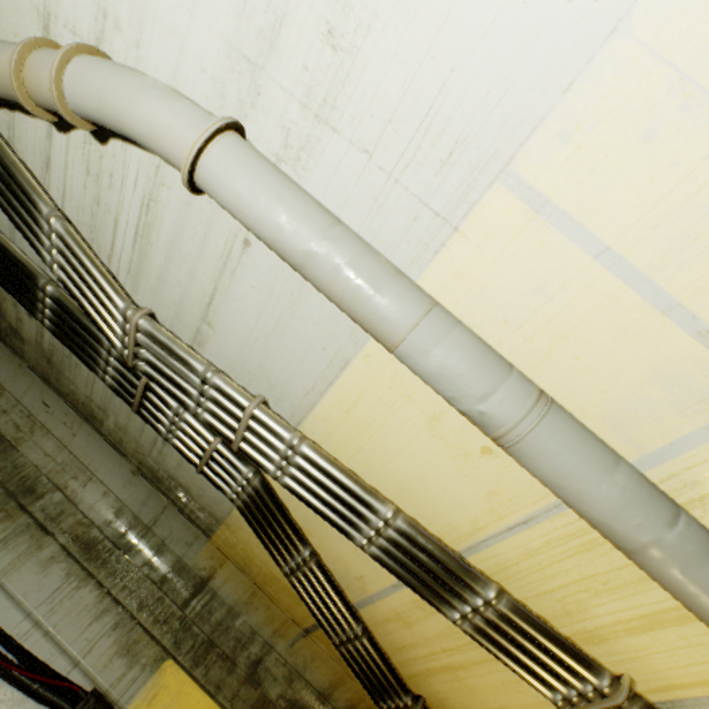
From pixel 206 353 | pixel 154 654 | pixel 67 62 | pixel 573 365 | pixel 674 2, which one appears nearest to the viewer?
pixel 674 2

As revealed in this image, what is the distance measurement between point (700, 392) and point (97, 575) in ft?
13.4

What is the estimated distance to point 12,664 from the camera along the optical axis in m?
3.20

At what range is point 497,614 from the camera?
2.54 metres

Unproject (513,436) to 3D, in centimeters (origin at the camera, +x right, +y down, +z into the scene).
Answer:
(53, 28, 181)

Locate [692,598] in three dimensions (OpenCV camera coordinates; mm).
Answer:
(1098, 805, 1788)

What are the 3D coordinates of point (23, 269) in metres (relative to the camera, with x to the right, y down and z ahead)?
(-2.16, -0.55, 3.20)

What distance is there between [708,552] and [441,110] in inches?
65.0

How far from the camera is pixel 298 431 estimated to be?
2.81 metres

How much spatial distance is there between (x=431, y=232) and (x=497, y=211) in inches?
9.4

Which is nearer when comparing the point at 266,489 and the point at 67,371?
the point at 266,489

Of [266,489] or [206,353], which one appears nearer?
[206,353]

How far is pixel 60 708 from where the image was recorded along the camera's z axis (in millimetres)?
3229

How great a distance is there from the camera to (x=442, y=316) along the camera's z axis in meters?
1.85

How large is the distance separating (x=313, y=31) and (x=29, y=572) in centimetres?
403

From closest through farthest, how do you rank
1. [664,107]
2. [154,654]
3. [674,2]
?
1. [674,2]
2. [664,107]
3. [154,654]

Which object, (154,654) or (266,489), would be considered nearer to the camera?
(266,489)

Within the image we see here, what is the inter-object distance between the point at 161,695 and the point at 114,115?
383 centimetres

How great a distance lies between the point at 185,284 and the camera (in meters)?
2.67

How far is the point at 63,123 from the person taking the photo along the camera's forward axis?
253 centimetres

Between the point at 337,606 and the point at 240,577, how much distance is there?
3.66 ft

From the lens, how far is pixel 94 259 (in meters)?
2.80

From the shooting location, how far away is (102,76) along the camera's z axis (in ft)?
6.43
